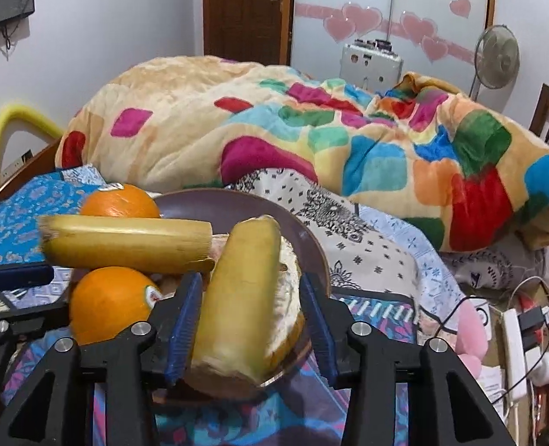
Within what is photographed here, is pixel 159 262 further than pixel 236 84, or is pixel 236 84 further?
pixel 236 84

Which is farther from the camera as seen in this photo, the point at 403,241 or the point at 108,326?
the point at 403,241

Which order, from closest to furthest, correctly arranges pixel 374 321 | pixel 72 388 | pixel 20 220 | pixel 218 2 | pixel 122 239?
pixel 72 388 → pixel 122 239 → pixel 374 321 → pixel 20 220 → pixel 218 2

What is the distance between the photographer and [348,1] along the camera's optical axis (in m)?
1.302

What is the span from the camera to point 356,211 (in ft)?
1.259

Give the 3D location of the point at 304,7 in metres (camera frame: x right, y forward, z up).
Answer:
(0.255, 1.405, 1.479)

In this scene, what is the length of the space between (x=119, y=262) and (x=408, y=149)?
20.56 inches

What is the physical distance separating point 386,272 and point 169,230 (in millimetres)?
172

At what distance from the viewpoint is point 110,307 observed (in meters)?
0.100

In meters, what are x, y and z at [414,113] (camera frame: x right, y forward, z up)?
(0.447, 0.705, 0.335)

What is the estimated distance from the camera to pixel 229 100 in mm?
548

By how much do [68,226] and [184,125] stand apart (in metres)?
0.401

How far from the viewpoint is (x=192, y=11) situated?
75.39 inches

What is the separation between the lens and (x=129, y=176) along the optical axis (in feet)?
1.429

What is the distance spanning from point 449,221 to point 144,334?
46.2 centimetres

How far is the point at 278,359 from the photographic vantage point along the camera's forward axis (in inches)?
5.12

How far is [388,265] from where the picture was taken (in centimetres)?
21.6

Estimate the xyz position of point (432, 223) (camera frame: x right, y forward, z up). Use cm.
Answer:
(26.2, 38.6, -0.3)

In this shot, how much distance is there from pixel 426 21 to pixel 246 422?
2144mm

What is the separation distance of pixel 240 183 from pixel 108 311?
1.016 feet

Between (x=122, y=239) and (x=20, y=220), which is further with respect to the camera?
(x=20, y=220)

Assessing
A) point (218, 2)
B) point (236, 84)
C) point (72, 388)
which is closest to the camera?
point (72, 388)

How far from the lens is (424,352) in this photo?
0.067m
